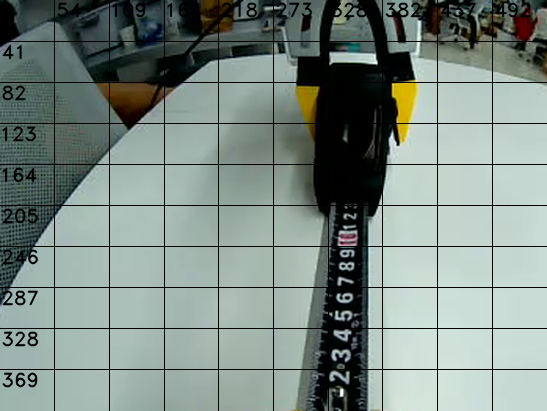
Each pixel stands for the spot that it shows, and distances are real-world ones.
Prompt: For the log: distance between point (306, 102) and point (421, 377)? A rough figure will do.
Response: 19 centimeters

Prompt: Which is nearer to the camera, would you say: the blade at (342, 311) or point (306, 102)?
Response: The blade at (342, 311)

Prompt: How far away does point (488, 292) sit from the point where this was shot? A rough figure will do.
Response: 15 centimeters

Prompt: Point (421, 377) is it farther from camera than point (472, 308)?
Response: No

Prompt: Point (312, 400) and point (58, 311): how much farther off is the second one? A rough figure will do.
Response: 7 centimeters

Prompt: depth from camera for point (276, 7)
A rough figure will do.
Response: 121 centimeters

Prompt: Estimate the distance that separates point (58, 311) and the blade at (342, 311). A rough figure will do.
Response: 19 centimeters

